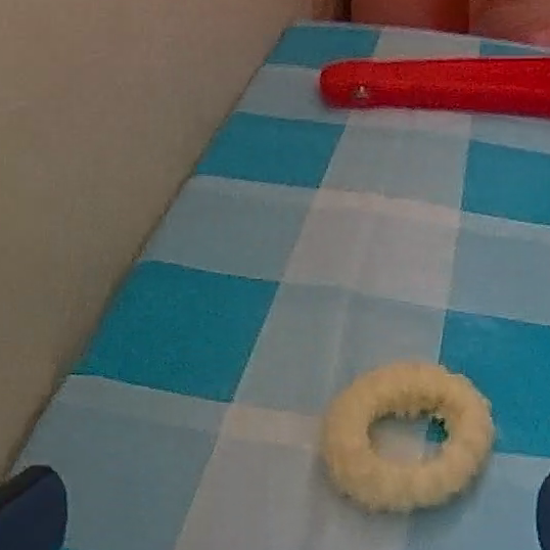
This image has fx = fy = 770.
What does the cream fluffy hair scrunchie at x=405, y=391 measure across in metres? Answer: 0.045 metres
